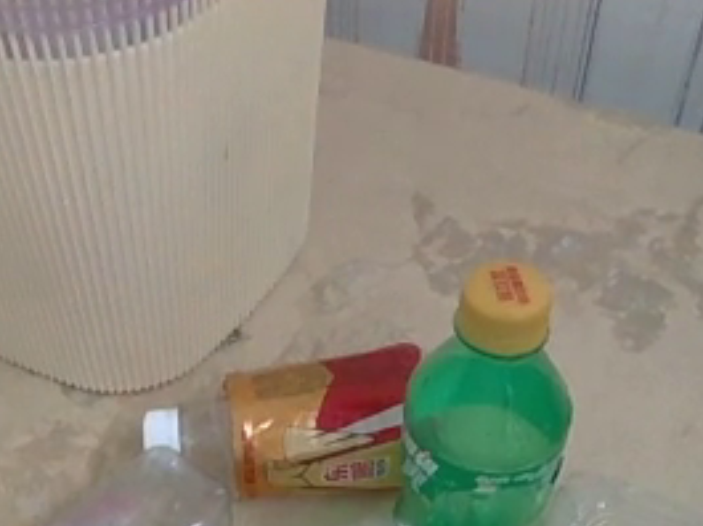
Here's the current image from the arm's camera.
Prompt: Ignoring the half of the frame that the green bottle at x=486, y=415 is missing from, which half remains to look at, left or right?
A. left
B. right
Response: B.

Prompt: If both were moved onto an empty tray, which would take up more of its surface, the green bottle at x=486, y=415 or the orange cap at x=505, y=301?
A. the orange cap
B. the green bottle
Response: B.

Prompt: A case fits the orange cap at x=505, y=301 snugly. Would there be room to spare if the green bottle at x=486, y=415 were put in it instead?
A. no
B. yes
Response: A.

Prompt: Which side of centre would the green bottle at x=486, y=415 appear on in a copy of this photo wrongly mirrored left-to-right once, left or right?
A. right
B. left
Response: B.

